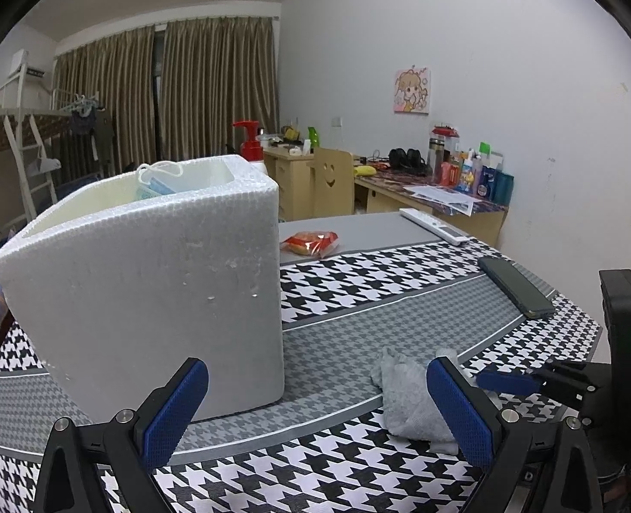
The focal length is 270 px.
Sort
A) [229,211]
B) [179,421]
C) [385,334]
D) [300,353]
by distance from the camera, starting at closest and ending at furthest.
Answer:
[179,421]
[229,211]
[300,353]
[385,334]

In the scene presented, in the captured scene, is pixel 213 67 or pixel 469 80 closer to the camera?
pixel 469 80

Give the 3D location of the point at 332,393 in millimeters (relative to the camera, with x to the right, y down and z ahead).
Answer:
(14, 110, 194)

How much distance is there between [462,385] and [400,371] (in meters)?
0.120

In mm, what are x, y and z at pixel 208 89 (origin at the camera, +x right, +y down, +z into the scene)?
(-1420, -2288, 2866)

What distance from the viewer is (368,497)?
11.4cm

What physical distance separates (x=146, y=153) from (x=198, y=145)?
73.6 centimetres

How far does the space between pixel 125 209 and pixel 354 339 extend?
0.225m

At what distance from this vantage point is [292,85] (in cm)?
281.8

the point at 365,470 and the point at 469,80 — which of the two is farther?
the point at 469,80

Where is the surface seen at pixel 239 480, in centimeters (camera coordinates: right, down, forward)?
(-5.1, 14.5, 12.2)

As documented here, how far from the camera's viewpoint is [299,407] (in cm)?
18.1

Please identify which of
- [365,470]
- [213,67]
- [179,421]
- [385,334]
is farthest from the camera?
[213,67]

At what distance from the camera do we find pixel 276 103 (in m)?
3.324

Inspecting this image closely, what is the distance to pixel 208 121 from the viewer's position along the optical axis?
120.89 inches

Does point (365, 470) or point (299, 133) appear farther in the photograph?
point (299, 133)

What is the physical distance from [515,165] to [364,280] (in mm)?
1080

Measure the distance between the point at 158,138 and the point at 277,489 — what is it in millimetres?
3944

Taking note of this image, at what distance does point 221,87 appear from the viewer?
2927 millimetres

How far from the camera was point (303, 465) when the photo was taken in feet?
0.449

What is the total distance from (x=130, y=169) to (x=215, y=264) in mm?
2866

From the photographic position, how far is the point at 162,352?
120 millimetres

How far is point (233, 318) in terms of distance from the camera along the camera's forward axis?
130 millimetres
